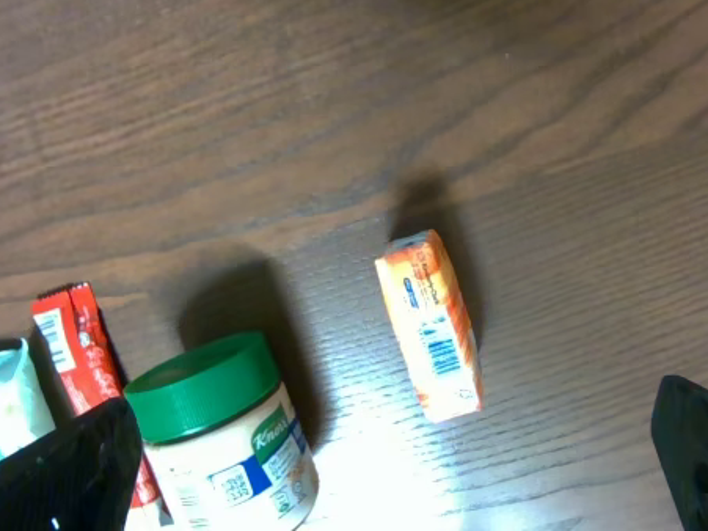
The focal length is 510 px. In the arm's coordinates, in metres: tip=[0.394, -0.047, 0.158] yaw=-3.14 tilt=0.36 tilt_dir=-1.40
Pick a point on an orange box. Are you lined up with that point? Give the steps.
Orange box: at (424, 300)
Going straight down, the gripper lands at: (401, 311)
Offset right in the image ≈ 0.009 m
Offset up in the image ≈ 0.005 m
Image right, in the arm's axes = (cos(yaw), sin(yaw)) = (cos(-3.14), sin(-3.14)) = (-1.000, -0.002)
Image up, in the arm's axes = (-sin(yaw), cos(yaw)) = (0.002, -1.000)
Move = offset right × image right + offset up × image up = 0.009 × (-1.000, -0.002) + 0.005 × (0.002, -1.000) = (-0.009, -0.005) m
Target = tip + move = (0.394, -0.047) + (-0.009, -0.005) = (0.385, -0.052) m
Length of the move = √((-0.009)² + (-0.005)²) = 0.010 m
Lined up (within 0.02 m)? 0.010 < 0.02, so yes
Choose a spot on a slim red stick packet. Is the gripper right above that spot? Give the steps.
Slim red stick packet: at (65, 310)
Going straight down, the gripper lands at: (401, 311)
Offset right in the image ≈ -0.180 m
Offset up in the image ≈ -0.014 m
Image right, in the arm's axes = (cos(yaw), sin(yaw)) = (cos(-3.14), sin(-3.14)) = (-1.000, -0.002)
Image up, in the arm's axes = (-sin(yaw), cos(yaw)) = (0.002, -1.000)
Move = offset right × image right + offset up × image up = -0.180 × (-1.000, -0.002) + (-0.014) × (0.002, -1.000) = (0.180, 0.014) m
Target = tip + move = (0.394, -0.047) + (0.180, 0.014) = (0.574, -0.033) m
Length of the move = √(0.180² + 0.014²) = 0.181 m
Lined up (within 0.02 m)? 0.181 ≥ 0.02, so no
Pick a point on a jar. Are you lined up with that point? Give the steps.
Jar: at (225, 445)
Going straight down, the gripper lands at: (401, 311)
Offset right in the image ≈ -0.072 m
Offset up in the image ≈ -0.056 m
Image right, in the arm's axes = (cos(yaw), sin(yaw)) = (cos(-3.14), sin(-3.14)) = (-1.000, -0.002)
Image up, in the arm's axes = (-sin(yaw), cos(yaw)) = (0.002, -1.000)
Move = offset right × image right + offset up × image up = -0.072 × (-1.000, -0.002) + (-0.056) × (0.002, -1.000) = (0.072, 0.056) m
Target = tip + move = (0.394, -0.047) + (0.072, 0.056) = (0.466, 0.009) m
Length of the move = √(0.072² + 0.056²) = 0.091 m
Lined up (within 0.02 m)? 0.091 ≥ 0.02, so no
